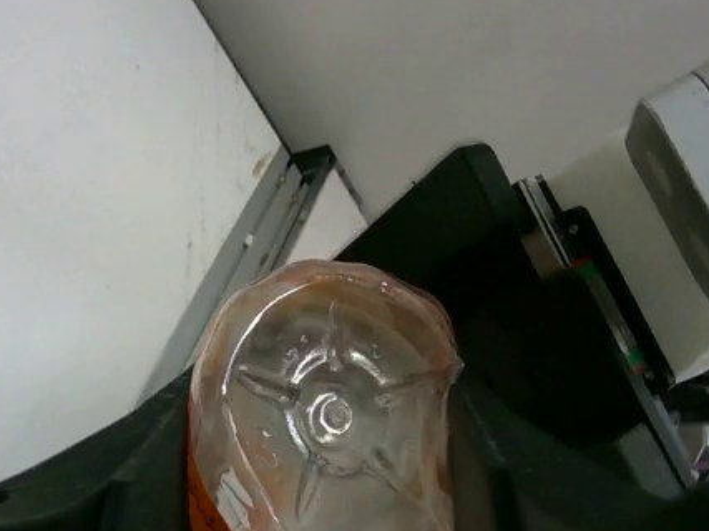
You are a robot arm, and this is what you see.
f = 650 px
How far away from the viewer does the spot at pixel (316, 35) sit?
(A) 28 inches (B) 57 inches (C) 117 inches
(A) 28 inches

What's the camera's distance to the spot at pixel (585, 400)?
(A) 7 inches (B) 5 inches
(A) 7 inches

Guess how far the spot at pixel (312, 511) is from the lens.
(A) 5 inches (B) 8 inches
(A) 5 inches

